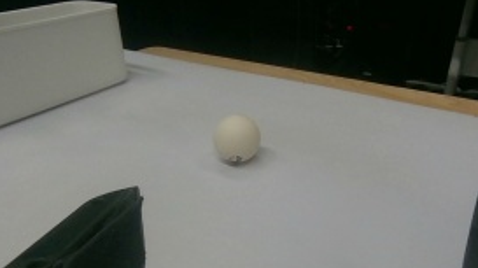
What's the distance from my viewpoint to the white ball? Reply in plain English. The picture puts the white ball at a depth of 30.2 centimetres.
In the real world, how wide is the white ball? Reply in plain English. The true width of the white ball is 3.7 centimetres.
